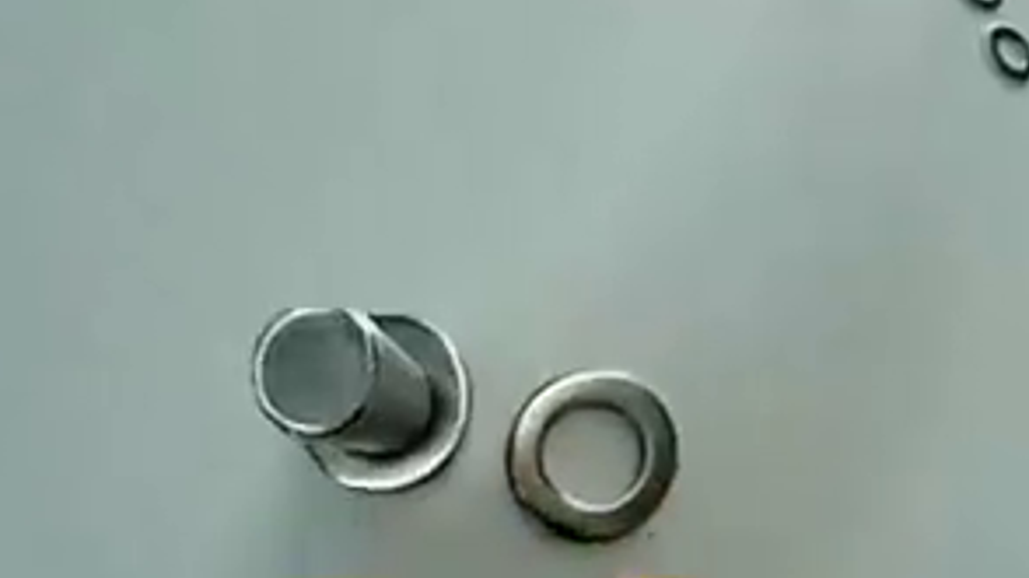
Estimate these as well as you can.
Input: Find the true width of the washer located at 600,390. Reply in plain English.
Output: Side to side, the width of the washer located at 600,390 is about 3.6 centimetres.
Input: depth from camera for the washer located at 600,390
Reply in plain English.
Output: In this image, the depth of the washer located at 600,390 is roughly 15.7 centimetres.
